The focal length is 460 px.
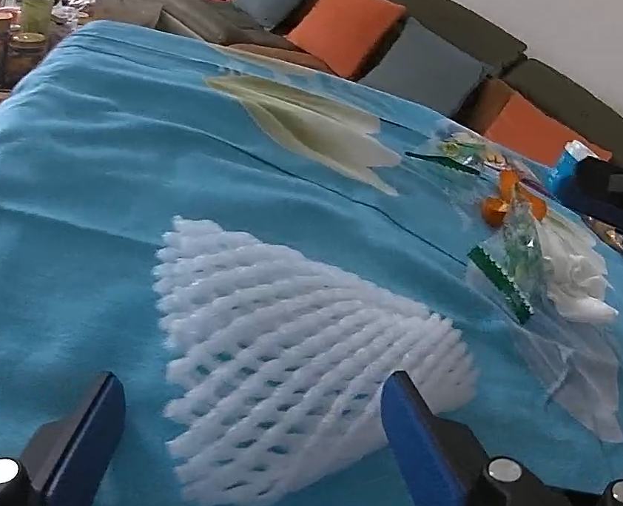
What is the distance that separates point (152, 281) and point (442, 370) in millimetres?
110

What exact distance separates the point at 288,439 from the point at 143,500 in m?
0.044

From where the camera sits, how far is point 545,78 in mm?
1588

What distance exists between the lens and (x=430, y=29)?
1.796 metres

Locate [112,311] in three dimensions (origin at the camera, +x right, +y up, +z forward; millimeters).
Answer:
(-59, -18, 127)

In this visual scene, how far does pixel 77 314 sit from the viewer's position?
0.122 m

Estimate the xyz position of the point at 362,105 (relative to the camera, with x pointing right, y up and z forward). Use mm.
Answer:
(48, 134, 401)

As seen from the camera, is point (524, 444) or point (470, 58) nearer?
point (524, 444)

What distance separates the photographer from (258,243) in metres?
0.177

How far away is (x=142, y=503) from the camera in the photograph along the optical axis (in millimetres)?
91

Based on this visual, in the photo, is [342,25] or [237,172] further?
[342,25]

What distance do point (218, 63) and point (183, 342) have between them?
282 millimetres

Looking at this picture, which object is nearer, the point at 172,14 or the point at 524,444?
the point at 524,444

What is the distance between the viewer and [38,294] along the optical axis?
122 millimetres

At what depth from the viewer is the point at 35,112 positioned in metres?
0.194

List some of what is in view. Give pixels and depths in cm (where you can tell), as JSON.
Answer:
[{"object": "white foam net", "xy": [285, 347]}, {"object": "tabletop", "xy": [41, 243], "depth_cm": 13.7}, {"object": "sofa", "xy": [442, 28], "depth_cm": 178.0}]

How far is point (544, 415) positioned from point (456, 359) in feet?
0.192

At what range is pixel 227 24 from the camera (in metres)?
1.808
